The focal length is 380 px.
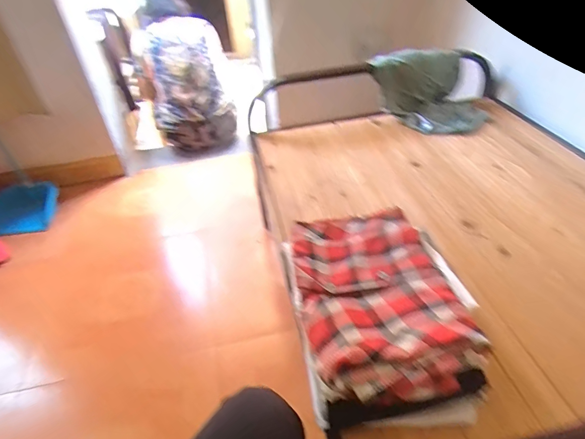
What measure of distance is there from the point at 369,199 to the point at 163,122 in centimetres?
139.8

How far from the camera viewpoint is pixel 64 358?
1082mm

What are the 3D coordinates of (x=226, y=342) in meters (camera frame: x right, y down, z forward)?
(-0.188, 0.348, 1.088)

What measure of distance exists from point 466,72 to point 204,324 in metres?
1.104

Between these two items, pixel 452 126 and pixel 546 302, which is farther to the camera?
pixel 452 126

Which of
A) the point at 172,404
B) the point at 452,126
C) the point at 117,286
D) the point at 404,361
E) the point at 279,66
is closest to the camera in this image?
the point at 404,361

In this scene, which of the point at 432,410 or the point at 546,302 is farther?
the point at 546,302

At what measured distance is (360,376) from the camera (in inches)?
17.56

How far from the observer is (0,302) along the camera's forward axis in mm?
1248

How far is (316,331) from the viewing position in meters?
0.499

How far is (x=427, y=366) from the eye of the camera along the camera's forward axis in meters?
0.451

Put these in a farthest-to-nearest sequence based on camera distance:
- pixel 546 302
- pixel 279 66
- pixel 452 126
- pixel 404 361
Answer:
pixel 279 66
pixel 452 126
pixel 546 302
pixel 404 361

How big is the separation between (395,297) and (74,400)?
928 mm

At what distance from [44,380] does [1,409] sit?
4.32 inches

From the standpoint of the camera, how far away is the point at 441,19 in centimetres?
194.2

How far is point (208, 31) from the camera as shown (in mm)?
1832

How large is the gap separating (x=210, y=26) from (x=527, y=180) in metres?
1.586

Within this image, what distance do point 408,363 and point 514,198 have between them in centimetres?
55.1

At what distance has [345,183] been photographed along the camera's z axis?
2.968 ft

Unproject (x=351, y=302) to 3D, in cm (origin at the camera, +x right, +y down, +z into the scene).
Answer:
(8.4, 11.8, 54.3)

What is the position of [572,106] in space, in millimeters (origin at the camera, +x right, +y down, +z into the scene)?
(804, -323, 1100)

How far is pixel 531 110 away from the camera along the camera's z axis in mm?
1164

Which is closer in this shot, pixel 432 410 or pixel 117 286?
pixel 432 410
